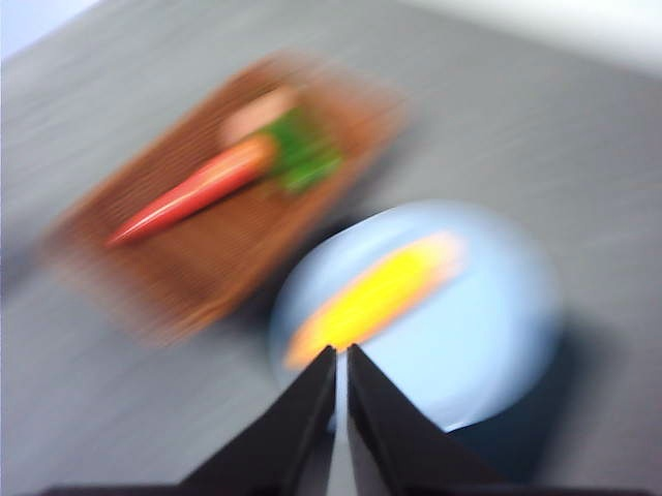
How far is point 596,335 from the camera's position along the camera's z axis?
0.394m

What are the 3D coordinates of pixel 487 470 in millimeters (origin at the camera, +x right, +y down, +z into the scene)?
(22, 33, 68)

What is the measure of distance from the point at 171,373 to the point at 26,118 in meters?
0.440

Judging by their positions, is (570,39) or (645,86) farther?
(570,39)

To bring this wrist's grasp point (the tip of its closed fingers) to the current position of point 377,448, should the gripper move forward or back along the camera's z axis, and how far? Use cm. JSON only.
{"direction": "back", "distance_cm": 4.9}

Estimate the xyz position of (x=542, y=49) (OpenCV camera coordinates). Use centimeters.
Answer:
(26.3, -25.7, 60.8)

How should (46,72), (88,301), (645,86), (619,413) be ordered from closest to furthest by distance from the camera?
(619,413) → (88,301) → (645,86) → (46,72)

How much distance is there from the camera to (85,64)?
2.204 ft

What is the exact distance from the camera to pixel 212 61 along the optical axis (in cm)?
65.0

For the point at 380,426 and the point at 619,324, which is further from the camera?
the point at 619,324

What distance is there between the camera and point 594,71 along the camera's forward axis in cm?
57.6

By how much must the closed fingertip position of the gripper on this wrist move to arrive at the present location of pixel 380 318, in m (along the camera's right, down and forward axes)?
(0.032, 0.029, 0.257)

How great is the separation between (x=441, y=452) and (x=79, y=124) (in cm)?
65.8

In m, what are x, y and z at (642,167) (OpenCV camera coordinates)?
(0.319, -0.083, 0.492)

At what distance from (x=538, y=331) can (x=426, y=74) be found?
36.4 centimetres

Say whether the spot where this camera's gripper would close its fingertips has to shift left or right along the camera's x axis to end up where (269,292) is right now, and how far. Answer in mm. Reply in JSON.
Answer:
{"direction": "left", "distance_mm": 67}

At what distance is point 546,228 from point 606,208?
2.63 inches

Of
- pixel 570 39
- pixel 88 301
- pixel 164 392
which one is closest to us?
pixel 164 392

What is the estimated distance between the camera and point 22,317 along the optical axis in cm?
44.6

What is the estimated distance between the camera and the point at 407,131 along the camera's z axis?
55.0 centimetres

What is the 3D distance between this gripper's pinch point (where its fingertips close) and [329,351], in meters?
0.014

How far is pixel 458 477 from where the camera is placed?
0.065 metres

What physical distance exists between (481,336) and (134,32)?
662 mm

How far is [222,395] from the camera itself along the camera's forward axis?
0.390 metres

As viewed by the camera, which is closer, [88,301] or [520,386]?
[520,386]

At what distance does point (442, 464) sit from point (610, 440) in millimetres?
355

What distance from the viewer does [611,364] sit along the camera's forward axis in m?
0.379
